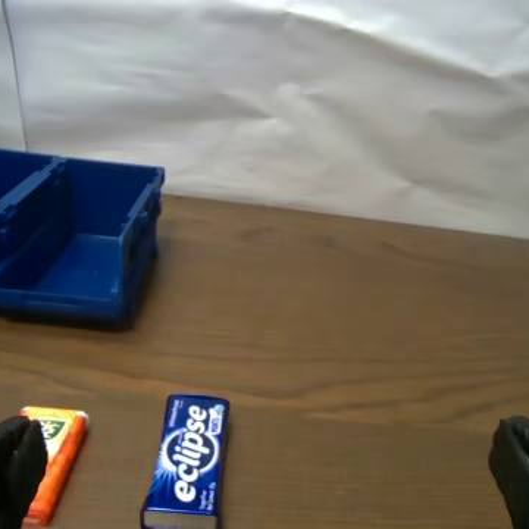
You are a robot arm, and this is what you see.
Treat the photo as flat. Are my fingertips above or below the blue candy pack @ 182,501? above
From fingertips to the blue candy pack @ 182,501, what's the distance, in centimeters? 16
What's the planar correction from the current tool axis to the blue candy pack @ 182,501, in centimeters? 5 left, 14 down
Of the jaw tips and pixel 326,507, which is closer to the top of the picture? the jaw tips
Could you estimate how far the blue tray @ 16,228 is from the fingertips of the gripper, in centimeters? 33
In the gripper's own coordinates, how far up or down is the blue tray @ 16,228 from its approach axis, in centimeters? 7 down
